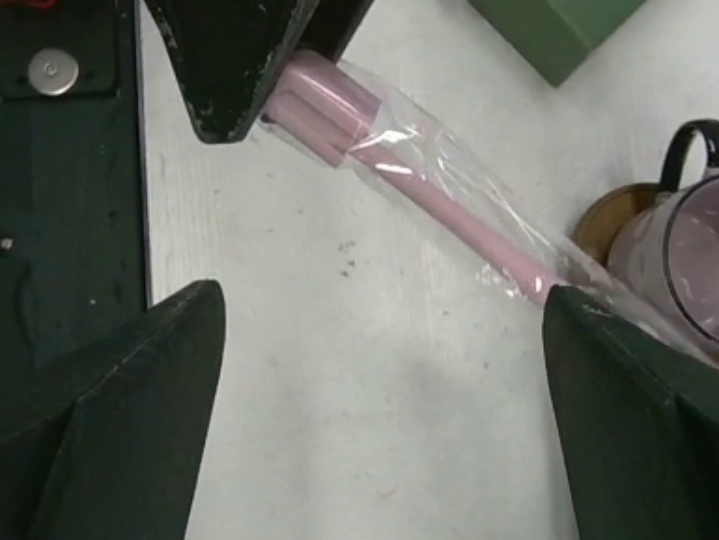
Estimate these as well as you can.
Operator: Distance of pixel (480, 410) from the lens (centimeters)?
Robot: 44.5 centimeters
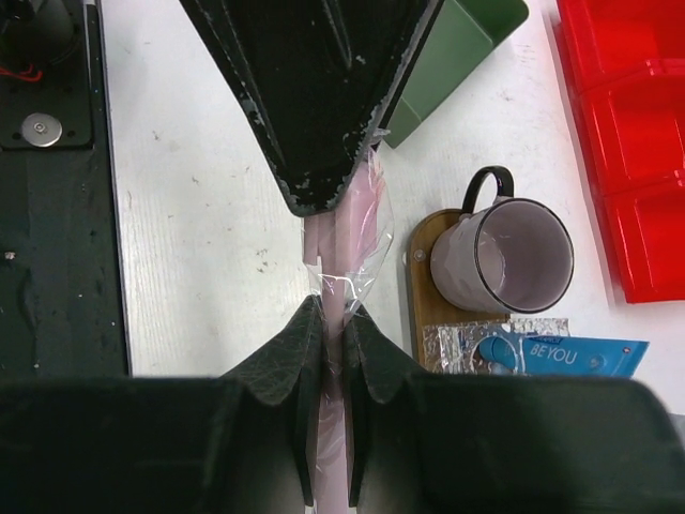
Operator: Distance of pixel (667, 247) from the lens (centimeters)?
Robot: 50.2 centimeters
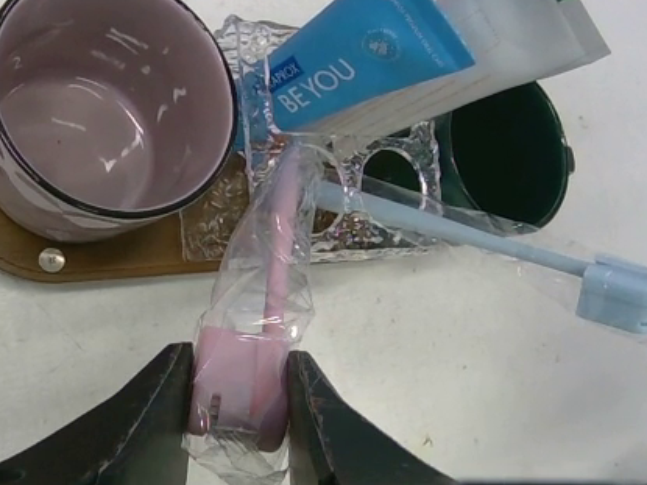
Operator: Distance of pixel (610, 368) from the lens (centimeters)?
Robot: 53.5 centimeters
